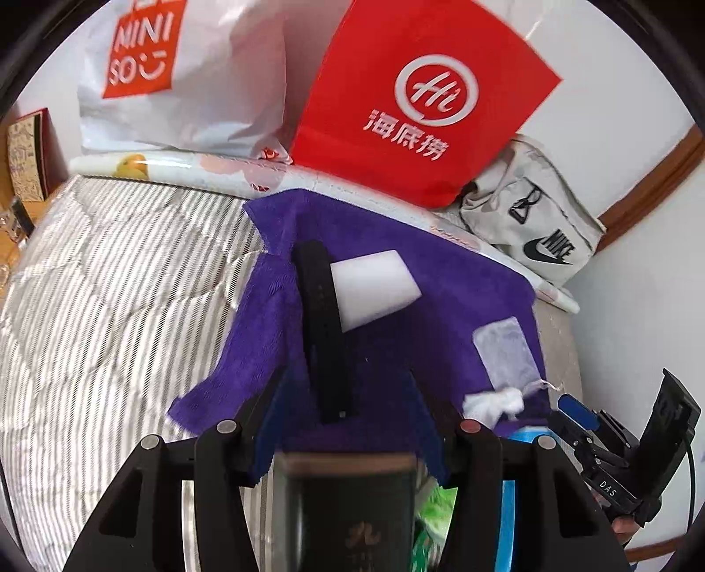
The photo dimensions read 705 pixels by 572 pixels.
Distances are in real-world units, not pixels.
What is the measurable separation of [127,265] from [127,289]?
23mm

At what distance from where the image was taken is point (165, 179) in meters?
0.200

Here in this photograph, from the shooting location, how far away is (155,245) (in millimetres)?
188

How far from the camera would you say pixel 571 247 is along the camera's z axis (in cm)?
34.6

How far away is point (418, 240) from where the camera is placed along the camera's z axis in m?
0.273

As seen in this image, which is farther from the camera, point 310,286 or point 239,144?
point 239,144

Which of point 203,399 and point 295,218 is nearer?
point 203,399

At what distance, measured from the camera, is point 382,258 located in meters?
0.234

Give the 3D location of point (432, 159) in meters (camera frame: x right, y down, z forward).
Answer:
(0.100, -0.173, 0.276)

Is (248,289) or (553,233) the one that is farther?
(553,233)

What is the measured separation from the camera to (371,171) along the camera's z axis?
11.76 inches

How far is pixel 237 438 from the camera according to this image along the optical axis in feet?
0.236

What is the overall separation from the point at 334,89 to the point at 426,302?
243mm

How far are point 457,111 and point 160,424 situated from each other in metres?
0.386

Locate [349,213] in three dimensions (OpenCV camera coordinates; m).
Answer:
(0.001, -0.086, 0.242)

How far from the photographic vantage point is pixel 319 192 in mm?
235

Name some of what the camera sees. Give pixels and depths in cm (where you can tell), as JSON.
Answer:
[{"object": "white sponge", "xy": [375, 291], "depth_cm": 21.5}, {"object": "purple towel", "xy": [422, 341], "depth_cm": 25.3}, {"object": "striped bed", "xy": [110, 308]}, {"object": "black strap", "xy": [326, 335], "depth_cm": 18.8}, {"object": "white Miniso bag", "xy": [176, 75]}]

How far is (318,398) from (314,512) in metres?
0.086
